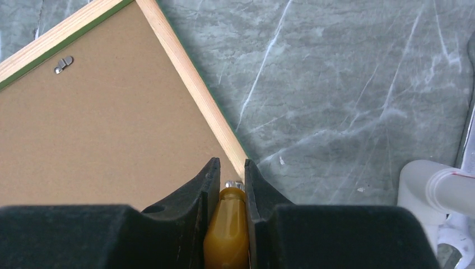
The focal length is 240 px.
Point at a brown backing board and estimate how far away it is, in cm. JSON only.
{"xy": [107, 139], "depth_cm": 23.9}
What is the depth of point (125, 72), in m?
0.233
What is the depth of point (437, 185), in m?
0.168
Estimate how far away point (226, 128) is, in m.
0.216
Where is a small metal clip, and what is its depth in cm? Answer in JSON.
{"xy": [65, 61], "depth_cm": 23.7}
